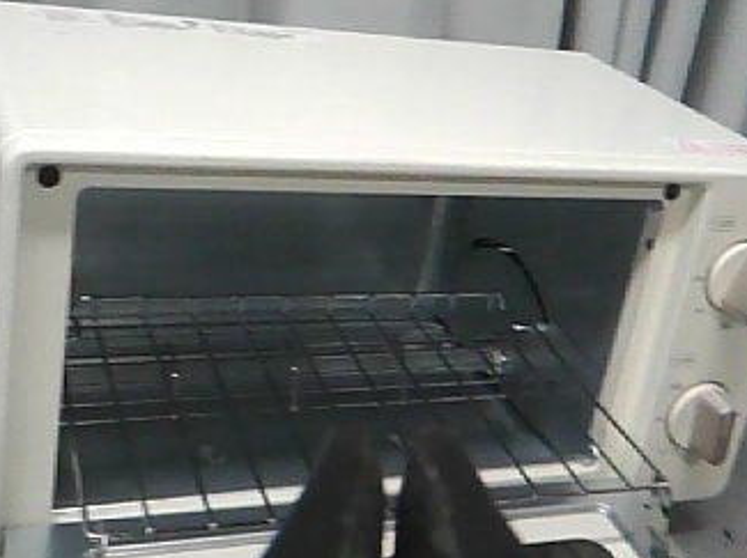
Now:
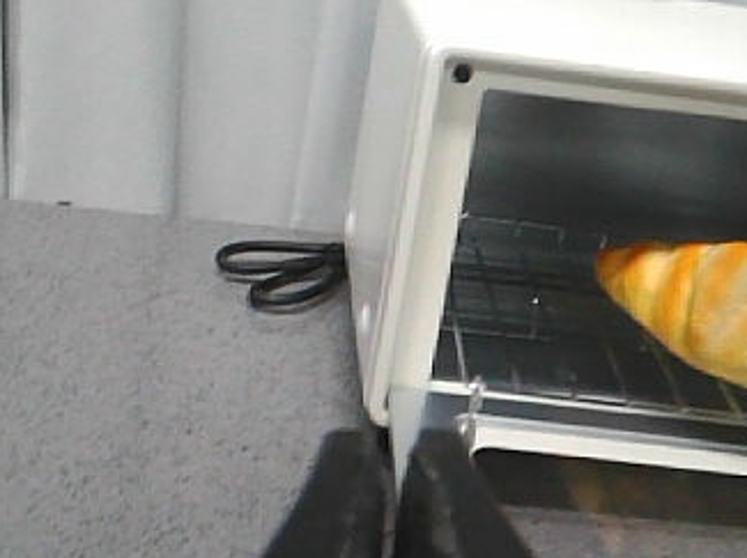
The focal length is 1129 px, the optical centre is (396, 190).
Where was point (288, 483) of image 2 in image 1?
out of view
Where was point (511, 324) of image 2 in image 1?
[150, 402]
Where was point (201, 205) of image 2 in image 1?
out of view
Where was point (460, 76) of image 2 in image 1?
[47, 180]
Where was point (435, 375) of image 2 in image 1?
[57, 503]
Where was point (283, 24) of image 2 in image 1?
out of view
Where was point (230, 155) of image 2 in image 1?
out of view
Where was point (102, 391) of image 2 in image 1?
out of view
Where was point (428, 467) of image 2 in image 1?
on the gripper
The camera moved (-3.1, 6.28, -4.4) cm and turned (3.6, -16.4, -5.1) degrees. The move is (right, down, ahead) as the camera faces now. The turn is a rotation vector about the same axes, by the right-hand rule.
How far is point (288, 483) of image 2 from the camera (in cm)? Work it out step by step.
Match in image 1: out of view, so can't triangulate
Depth by eye ≈ 49.6 cm
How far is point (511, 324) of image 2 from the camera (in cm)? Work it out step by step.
Match in image 1: (150, 402)
Lens distortion: small
With the camera's turn undone = (150, 402) rotated by (-3.6, 16.4, 5.1) degrees = (455, 463)
Parallax in y = 463 - 324 = 139 px
Pixels from centre = 463 - 190 = 273 px
Depth = (focal length * move down - pixels from centre * move ahead) / parallax = (1129 * 6.28 - 273 * (-4.4)) / 139 = (7090.12 - (-1201.2)) / 139 = 8291.32 / 139 = 59.6 cm
